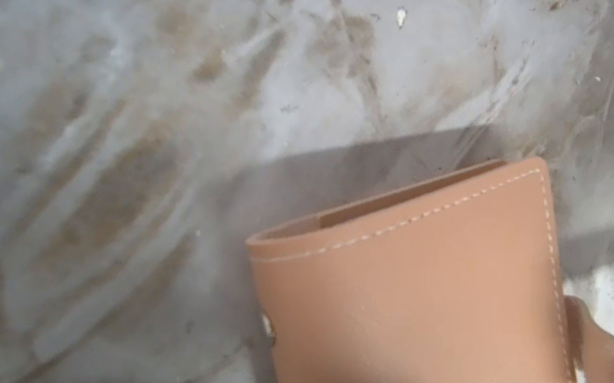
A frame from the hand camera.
Q: How far back from the lens is pixel (x=179, y=168)?
[1] 8.8 centimeters
[2] 15.6 centimeters
[3] 5.0 centimeters
A: [1] 8.8 centimeters
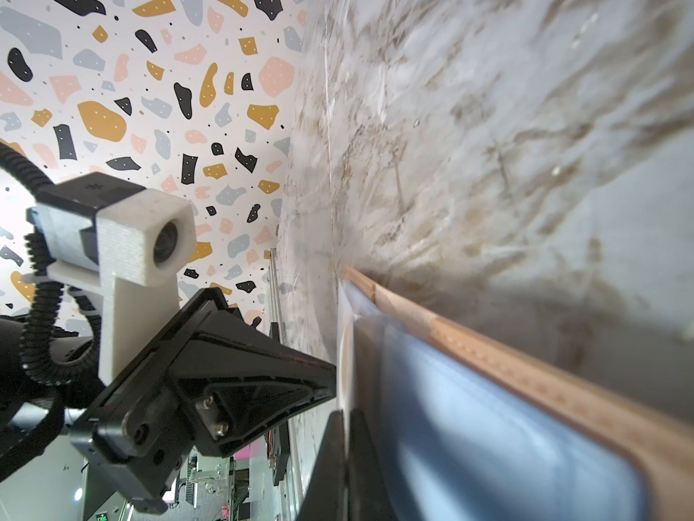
Q: How far back from the lens is pixel (x=570, y=298)?
[1] 9.0 centimeters
[2] 4.1 centimeters
[3] 13.4 centimeters
[4] 6.1 centimeters
A: [4] 6.1 centimeters
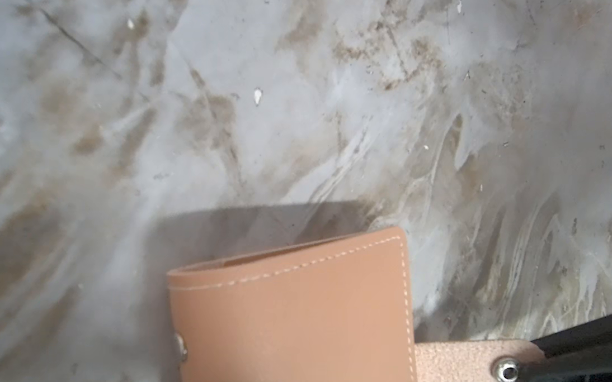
Q: How far back from the lens is pixel (x=536, y=277)?
[1] 20.0 centimeters
[2] 13.9 centimeters
A: [1] 20.0 centimeters
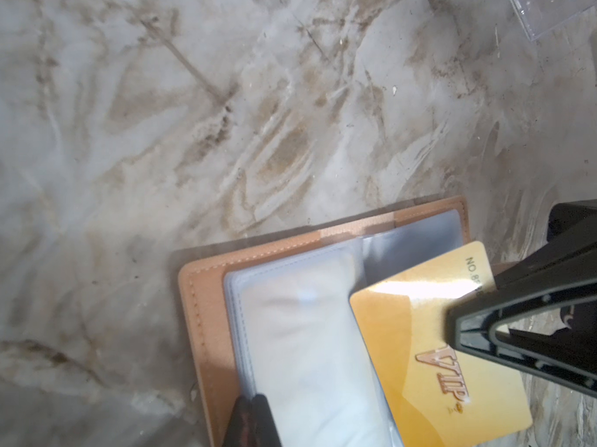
Q: How far back from the lens is pixel (x=343, y=33)?
[1] 24.8 centimeters
[2] 7.5 centimeters
[3] 45.0 centimeters
[4] 13.7 centimeters
A: [4] 13.7 centimeters
